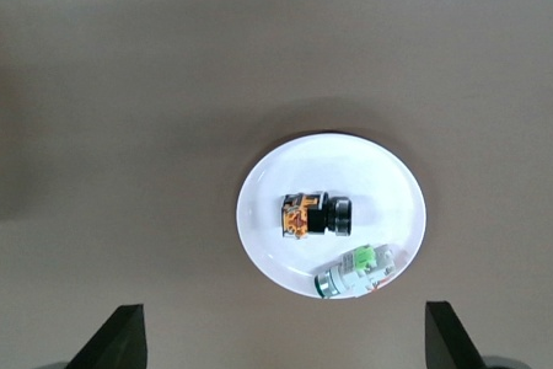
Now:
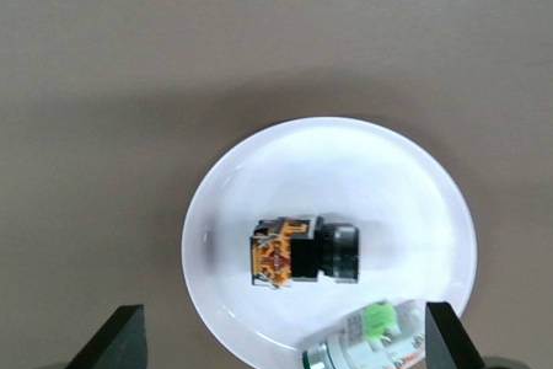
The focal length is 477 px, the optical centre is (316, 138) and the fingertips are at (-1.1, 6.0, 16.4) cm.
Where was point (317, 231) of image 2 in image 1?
[324, 204]
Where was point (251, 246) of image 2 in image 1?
[282, 213]
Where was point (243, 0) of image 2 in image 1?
[276, 52]
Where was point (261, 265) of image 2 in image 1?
[288, 224]
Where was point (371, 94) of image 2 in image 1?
[362, 115]
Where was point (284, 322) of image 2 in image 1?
[303, 259]
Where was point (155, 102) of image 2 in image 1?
[215, 119]
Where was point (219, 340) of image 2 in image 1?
[261, 270]
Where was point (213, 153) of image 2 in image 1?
[254, 152]
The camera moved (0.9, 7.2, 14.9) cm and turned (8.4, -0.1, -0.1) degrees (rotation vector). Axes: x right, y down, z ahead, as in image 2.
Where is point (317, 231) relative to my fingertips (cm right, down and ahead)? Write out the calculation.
In image 1: (324, 204)
Lens distortion: small
With the camera's turn undone = (324, 204) rotated by (-8.4, 0.1, 0.1) degrees = (325, 277)
Shift in y = 277 - 231 = 46 px
Pixels from centre = 277 - 138 = 139 px
Depth = (focal length · move down - pixels from centre · move ahead) / shift = (477 · 7.2 - 139 · 14.9) / 46 = (3434.4 - 2071.1) / 46 = 1363.3 / 46 = 29.6 cm
Right of the camera = (x - centre x) · depth / focal length = (317 - 316) · 29.6 / 477 = 0.1 cm
Down from the camera = (y - centre y) · depth / focal length = (231 - 138) · 29.6 / 477 = 5.8 cm
From the fingertips = (right, down, depth) - fingertips = (0.1, 5.8, 29.6) - (-1.1, 6.0, 16.4) = (1.2, -0.2, 13.2) cm
Between the fingers? no
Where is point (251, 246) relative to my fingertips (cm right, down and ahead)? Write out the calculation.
In image 1: (282, 213)
Lens distortion: small
With the camera's turn undone = (282, 213) rotated by (-8.4, 0.1, 0.1) degrees = (281, 287)
Shift in y = 287 - 246 = 41 px
Pixels from centre = 287 - 138 = 149 px
Depth = (focal length · move down - pixels from centre · move ahead) / shift = (477 · 7.2 - 149 · 14.9) / 41 = (3434.4 - 2220.1) / 41 = 1214.3 / 41 = 29.6 cm
Right of the camera = (x - centre x) · depth / focal length = (251 - 316) · 29.6 / 477 = -4.0 cm
Down from the camera = (y - centre y) · depth / focal length = (246 - 138) · 29.6 / 477 = 6.7 cm
From the fingertips = (right, down, depth) - fingertips = (-4.0, 6.7, 29.6) - (-1.1, 6.0, 16.4) = (-2.9, 0.7, 13.2) cm
Between the fingers? no
